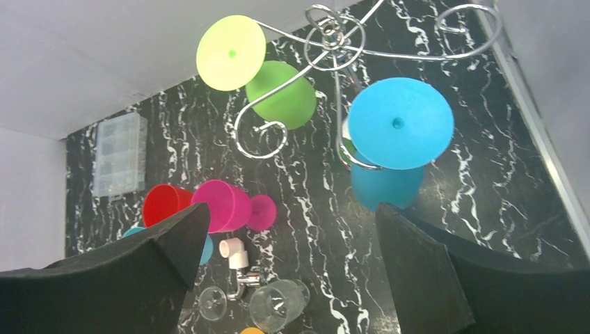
Which way the blue cup at (x=389, y=186) moves to reach the pink cup at (x=236, y=210), left or right in the image: left.
The depth of the blue cup at (x=389, y=186) relative to the pink cup at (x=236, y=210), from the camera's perspective: closer.
